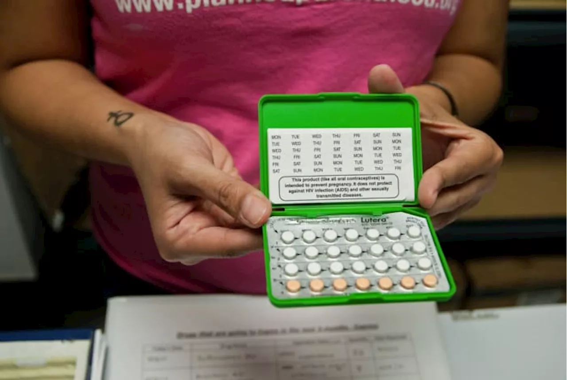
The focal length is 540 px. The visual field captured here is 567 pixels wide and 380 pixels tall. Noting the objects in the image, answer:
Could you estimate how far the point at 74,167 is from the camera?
98 cm

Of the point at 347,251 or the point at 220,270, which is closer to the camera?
the point at 347,251

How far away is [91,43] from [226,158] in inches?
6.5

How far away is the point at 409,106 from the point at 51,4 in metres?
0.26

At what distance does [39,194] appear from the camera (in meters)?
0.88

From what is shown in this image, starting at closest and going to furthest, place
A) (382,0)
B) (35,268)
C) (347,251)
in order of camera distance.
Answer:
(347,251), (382,0), (35,268)

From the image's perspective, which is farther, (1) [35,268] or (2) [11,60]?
(1) [35,268]

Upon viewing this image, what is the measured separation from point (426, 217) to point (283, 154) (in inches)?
3.8

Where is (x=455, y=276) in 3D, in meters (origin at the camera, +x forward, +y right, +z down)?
(0.89, 0.28, 0.14)

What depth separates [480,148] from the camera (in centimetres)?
37

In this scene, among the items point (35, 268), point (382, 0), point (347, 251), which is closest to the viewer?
point (347, 251)

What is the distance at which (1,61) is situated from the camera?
43 cm

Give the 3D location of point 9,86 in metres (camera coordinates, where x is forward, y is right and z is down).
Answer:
(0.44, -0.22, -0.08)

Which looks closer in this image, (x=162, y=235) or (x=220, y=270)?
(x=162, y=235)

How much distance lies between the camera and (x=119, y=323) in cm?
42

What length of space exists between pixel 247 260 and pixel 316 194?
0.43 ft

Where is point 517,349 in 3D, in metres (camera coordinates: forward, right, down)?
(0.44, 0.19, 0.13)

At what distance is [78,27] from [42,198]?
54 centimetres

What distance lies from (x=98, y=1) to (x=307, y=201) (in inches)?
7.9

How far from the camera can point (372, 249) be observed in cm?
32

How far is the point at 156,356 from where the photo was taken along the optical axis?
0.40m

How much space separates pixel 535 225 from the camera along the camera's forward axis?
2.98ft

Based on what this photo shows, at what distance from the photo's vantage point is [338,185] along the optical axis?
0.33 m
